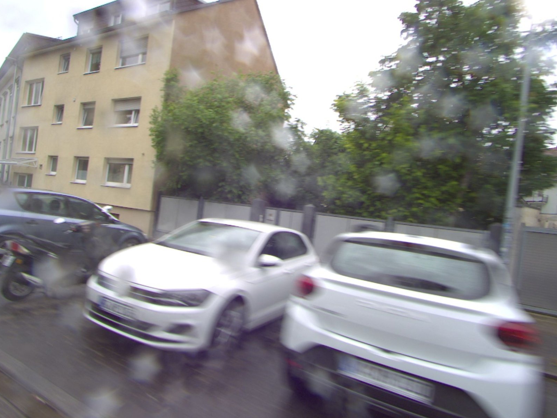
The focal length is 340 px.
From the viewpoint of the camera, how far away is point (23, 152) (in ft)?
65.4

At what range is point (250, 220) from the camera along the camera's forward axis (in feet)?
38.5

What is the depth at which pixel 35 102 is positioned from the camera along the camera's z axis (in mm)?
19594

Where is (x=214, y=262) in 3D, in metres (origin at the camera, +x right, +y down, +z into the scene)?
(-0.72, 0.58, 3.82)

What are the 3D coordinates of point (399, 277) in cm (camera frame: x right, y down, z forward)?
(92, 50, 267)

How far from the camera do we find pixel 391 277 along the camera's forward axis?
8.86 feet

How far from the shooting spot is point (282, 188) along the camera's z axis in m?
12.1

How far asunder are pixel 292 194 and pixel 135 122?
7933mm

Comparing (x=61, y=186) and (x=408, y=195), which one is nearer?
(x=408, y=195)

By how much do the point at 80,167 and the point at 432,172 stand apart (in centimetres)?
1631

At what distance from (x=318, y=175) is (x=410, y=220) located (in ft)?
11.7

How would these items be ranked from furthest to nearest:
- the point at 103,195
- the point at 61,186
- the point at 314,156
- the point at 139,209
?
the point at 61,186, the point at 103,195, the point at 139,209, the point at 314,156

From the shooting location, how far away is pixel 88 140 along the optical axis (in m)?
16.3

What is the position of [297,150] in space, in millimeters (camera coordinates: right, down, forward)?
(718, -2124, 13095)

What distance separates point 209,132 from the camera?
11.9m

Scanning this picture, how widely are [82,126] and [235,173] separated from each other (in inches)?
398

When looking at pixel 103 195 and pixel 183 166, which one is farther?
pixel 103 195

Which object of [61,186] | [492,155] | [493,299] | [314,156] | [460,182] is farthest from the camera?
[61,186]

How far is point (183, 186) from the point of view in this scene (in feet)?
42.3

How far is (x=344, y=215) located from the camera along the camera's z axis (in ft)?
36.6

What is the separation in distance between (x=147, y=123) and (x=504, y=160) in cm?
1270

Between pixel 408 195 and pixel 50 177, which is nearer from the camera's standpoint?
pixel 408 195

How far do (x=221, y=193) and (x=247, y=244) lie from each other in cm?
663
